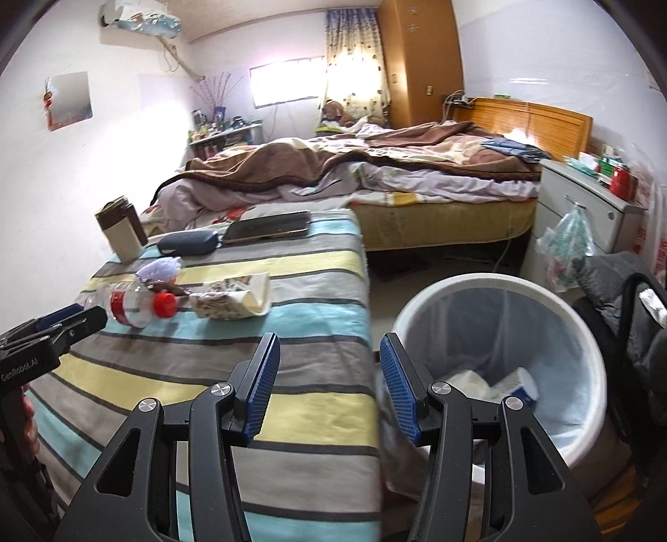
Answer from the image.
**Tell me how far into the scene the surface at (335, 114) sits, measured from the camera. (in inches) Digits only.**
90.7

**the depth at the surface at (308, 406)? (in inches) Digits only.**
7.0

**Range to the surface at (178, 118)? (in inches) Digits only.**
74.4

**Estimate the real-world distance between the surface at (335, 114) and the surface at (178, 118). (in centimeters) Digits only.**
163.6

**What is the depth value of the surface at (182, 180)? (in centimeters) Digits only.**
76.3

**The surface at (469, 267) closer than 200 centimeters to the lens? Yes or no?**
yes

